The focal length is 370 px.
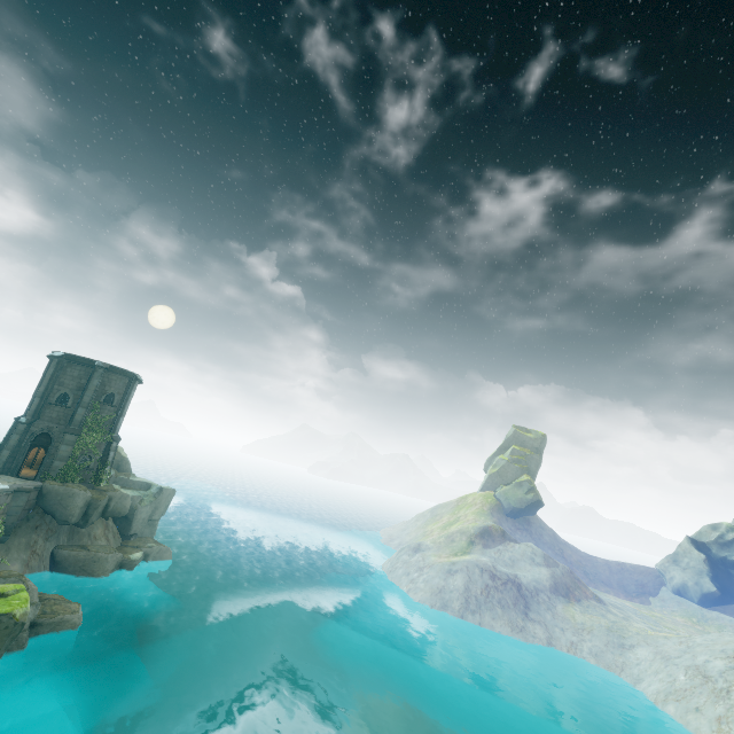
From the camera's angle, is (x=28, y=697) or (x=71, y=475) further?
(x=71, y=475)

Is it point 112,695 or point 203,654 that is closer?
point 112,695

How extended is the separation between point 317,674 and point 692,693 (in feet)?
88.5

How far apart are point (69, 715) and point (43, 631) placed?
159 inches

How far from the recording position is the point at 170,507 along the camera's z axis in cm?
7975

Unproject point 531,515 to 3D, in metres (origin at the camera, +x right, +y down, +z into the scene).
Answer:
(27.78, 25.07, 61.94)

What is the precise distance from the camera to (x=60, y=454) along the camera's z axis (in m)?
28.1

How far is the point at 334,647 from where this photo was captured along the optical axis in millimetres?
31672

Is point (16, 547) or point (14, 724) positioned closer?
point (14, 724)

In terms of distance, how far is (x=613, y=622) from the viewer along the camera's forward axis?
3481cm

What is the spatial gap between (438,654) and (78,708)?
24516 mm

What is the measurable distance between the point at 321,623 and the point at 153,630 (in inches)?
591

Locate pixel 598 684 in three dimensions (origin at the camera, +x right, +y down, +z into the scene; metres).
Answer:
(18.56, 25.46, 29.47)

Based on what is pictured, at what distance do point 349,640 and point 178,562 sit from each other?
34.4m

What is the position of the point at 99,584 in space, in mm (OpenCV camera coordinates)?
(-18835, 15286, 25812)

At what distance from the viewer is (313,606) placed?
41781 millimetres

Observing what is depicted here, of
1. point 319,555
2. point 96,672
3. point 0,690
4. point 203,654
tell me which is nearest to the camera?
point 0,690

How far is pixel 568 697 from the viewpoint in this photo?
91.6 feet

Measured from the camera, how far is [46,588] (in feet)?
80.1

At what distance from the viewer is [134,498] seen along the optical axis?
33188 millimetres

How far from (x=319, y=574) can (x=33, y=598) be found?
135 ft

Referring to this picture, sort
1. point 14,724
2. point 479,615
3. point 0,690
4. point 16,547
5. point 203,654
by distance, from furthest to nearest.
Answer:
1. point 479,615
2. point 203,654
3. point 16,547
4. point 0,690
5. point 14,724

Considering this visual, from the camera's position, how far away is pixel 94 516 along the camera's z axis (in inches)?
1125
